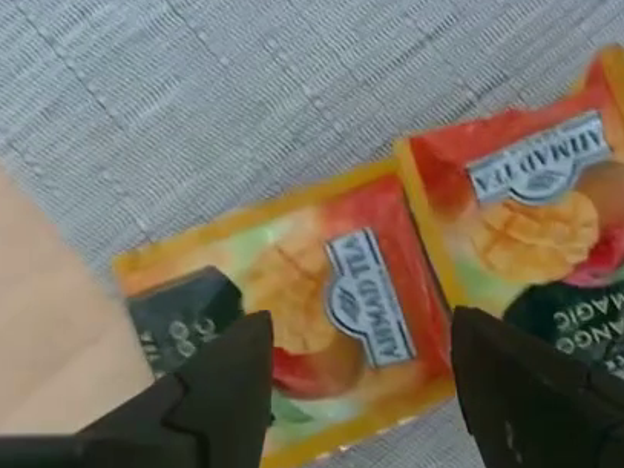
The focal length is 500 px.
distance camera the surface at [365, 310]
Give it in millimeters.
Around 123 mm.

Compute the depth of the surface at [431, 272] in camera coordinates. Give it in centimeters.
Roughly 12.4 cm from the viewpoint.

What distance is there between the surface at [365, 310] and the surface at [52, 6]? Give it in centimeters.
About 11.3 cm, straight-line.

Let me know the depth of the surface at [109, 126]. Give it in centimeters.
Approximately 12.8 cm.

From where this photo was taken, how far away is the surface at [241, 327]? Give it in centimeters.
Roughly 9.4 cm.

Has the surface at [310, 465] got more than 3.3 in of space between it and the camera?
yep

